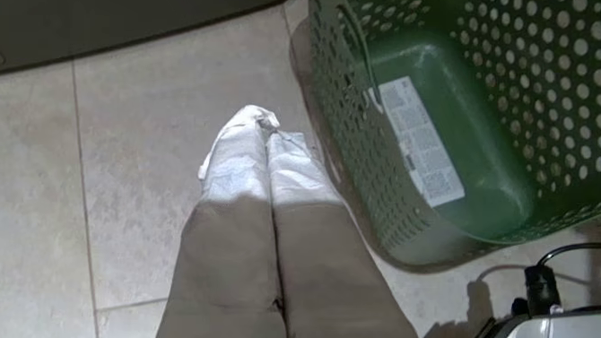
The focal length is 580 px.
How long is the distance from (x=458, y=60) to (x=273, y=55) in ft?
0.867

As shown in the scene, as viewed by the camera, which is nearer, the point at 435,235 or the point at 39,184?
the point at 435,235

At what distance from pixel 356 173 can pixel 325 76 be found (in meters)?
0.127

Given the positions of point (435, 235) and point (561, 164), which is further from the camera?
point (561, 164)

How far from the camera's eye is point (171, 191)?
0.803 m

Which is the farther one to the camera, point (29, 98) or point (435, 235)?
point (29, 98)

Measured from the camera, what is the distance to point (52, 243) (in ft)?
2.518

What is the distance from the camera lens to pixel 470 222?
818mm

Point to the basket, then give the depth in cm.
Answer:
(532, 21), 71.9 cm

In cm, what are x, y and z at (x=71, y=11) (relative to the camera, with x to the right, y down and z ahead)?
(-30.8, -21.3, 75.1)

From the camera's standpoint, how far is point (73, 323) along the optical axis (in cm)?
73.3

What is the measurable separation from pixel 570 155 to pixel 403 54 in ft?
0.886

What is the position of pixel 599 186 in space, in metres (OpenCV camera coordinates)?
(0.314, 0.019, 0.675)

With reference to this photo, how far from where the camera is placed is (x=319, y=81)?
727mm

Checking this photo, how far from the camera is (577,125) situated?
698 mm

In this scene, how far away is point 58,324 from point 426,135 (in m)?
0.565

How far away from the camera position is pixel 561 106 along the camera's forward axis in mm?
716

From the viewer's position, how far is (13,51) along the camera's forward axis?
79.0 cm
